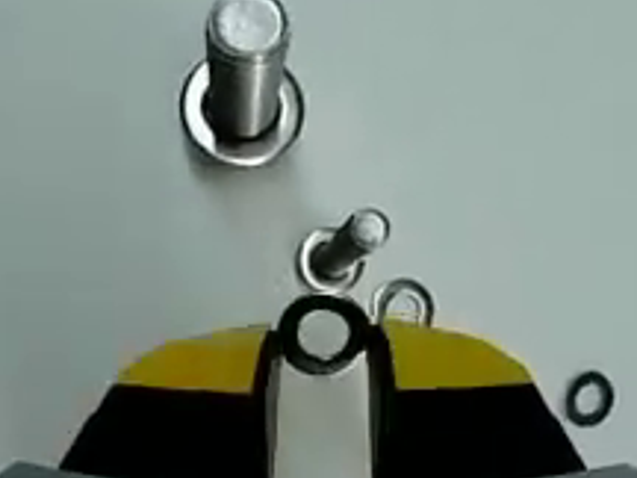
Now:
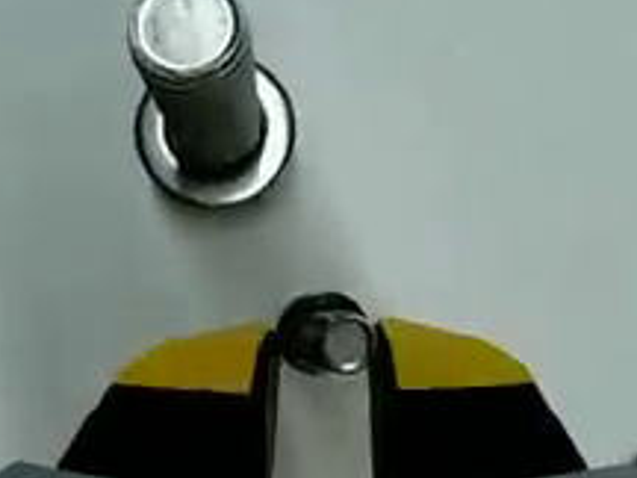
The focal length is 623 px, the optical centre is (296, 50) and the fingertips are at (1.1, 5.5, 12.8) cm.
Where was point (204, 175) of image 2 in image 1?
[234, 140]
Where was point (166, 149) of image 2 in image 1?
[202, 116]
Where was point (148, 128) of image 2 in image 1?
[191, 96]
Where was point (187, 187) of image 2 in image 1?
[218, 149]
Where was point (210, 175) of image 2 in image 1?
[239, 140]
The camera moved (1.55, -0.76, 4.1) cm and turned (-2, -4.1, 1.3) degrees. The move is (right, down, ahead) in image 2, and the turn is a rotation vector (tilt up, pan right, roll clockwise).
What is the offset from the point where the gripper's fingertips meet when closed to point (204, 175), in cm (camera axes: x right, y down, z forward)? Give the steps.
In image 1: (234, 140)
Lens distortion: small
With the camera's turn undone = (234, 140) rotated by (2, 4.1, -1.3) degrees = (281, 118)
Shift in x = 281 - 204 = 77 px
Pixels from centre = 281 - 296 = -15 px
Depth = (focal length × move right - pixels from centre × move ahead) / shift = (623 × 1.55 - (-15) × 4.1) / 77 = (965.65 - (-61.5)) / 77 = 1027.15 / 77 = 13.3 cm
Right of the camera = (x - centre x) × depth / focal length = (204 - 296) × 13.3 / 623 = -2.0 cm
Down from the camera = (y - centre y) × depth / focal length = (175 - 50) × 13.3 / 623 = 2.7 cm
From the fingertips = (right, down, depth) - fingertips = (-2.0, 2.7, 13.3) - (1.1, 5.5, 12.8) = (-3.1, -2.8, 0.5) cm
Is that point where the fingertips would close? no
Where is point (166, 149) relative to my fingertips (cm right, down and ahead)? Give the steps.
In image 1: (202, 116)
Lens distortion: small
With the camera's turn undone = (202, 116) rotated by (2, 4.1, -1.3) degrees = (249, 95)
Shift in x = 249 - 166 = 83 px
Pixels from centre = 249 - 296 = -47 px
Depth = (focal length × move right - pixels from centre × move ahead) / shift = (623 × 1.55 - (-47) × 4.1) / 83 = (965.65 - (-192.7)) / 83 = 1158.35 / 83 = 14.0 cm
Right of the camera = (x - centre x) × depth / focal length = (166 - 296) × 14.0 / 623 = -2.9 cm
Down from the camera = (y - centre y) × depth / focal length = (149 - 50) × 14.0 / 623 = 2.2 cm
From the fingertips = (right, down, depth) - fingertips = (-2.9, 2.2, 14.0) - (1.1, 5.5, 12.8) = (-4.0, -3.3, 1.2) cm
Is that point where the fingertips would close? no
